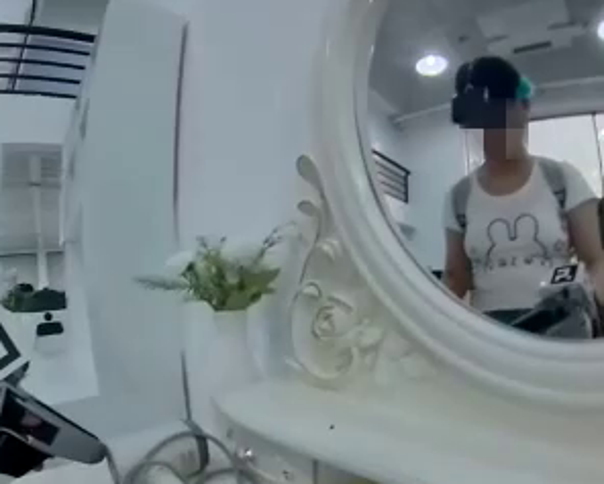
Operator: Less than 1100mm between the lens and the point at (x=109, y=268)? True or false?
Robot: True.
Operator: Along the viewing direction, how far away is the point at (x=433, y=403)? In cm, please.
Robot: 27.6cm.
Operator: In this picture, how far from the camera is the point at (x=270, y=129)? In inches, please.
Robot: 22.0in.
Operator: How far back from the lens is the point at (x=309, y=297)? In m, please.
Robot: 0.417m.
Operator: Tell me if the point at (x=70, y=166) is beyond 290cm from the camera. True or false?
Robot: False.
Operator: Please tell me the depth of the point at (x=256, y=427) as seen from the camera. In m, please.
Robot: 0.288m.
